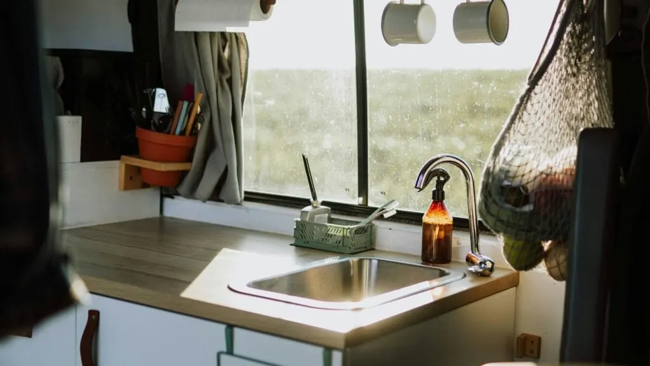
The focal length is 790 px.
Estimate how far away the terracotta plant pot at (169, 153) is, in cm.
274.4
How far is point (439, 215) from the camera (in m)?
2.166
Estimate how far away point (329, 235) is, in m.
2.383
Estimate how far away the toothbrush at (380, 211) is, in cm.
234.4
